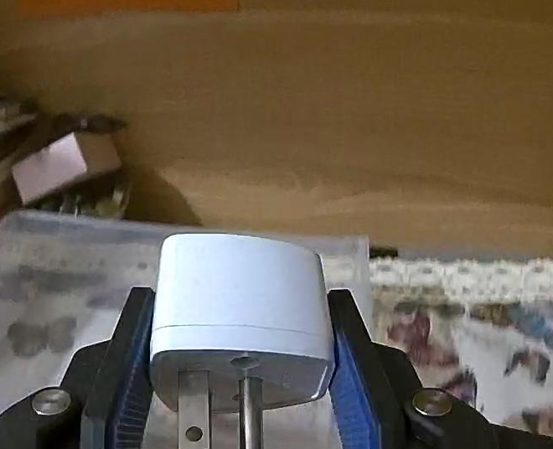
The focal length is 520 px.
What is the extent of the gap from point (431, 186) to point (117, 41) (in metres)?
0.30

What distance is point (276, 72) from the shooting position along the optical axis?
41.0 cm

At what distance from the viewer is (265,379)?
10.3cm

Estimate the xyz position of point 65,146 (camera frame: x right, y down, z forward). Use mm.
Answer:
(-170, -62, 391)

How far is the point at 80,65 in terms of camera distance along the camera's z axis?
425mm

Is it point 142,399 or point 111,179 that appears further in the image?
point 111,179

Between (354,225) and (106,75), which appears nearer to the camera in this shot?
(106,75)

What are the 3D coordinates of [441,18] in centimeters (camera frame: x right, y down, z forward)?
(13.2, -15.8, 36.9)

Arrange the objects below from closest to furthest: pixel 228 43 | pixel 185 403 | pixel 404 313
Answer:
pixel 185 403
pixel 404 313
pixel 228 43

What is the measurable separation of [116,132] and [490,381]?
14.70 inches

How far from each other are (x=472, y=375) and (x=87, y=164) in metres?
0.33

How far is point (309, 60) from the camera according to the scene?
401 millimetres

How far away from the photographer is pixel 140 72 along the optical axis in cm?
42.4

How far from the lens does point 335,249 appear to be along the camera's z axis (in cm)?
33.3

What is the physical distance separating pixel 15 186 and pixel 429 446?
427 mm

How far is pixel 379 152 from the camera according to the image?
433 mm

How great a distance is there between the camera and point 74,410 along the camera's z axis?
0.08 metres

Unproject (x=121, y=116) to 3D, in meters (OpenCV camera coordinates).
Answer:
(-0.139, -0.097, 0.446)

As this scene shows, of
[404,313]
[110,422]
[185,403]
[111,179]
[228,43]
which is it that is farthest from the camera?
[111,179]

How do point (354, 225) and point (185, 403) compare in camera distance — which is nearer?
point (185, 403)

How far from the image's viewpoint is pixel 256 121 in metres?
0.43

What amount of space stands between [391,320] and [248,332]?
287mm

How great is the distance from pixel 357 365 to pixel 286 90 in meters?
0.35
